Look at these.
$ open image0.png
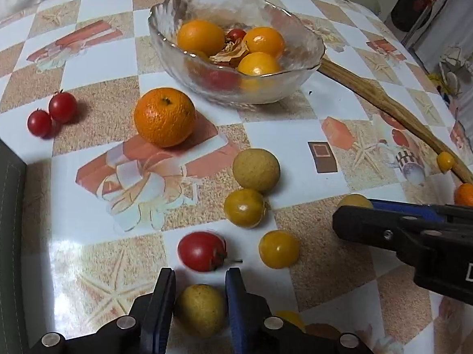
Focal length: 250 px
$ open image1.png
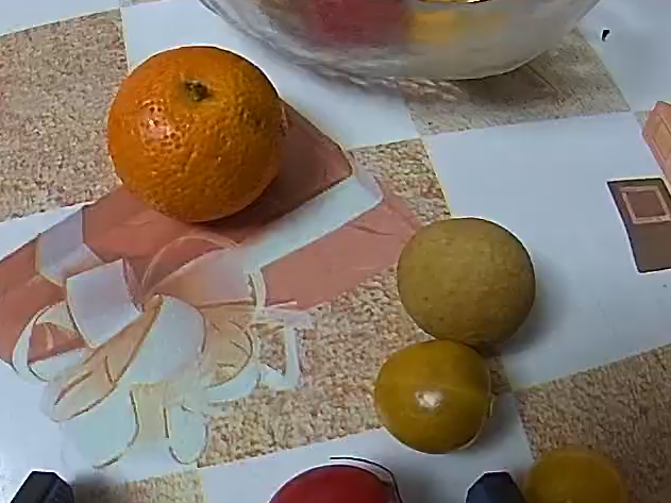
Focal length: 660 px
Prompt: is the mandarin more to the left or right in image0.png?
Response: left

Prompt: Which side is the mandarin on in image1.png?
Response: left

